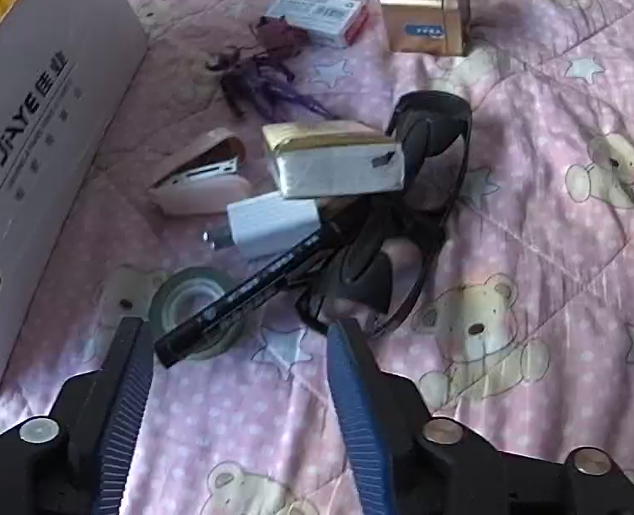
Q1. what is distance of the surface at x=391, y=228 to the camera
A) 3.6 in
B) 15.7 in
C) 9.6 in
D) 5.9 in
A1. C

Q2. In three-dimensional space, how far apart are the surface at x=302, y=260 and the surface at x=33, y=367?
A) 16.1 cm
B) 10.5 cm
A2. A

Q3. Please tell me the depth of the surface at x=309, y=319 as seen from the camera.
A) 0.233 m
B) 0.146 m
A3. A

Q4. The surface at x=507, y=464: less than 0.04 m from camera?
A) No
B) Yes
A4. A

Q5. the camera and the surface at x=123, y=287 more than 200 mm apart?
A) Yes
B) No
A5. A

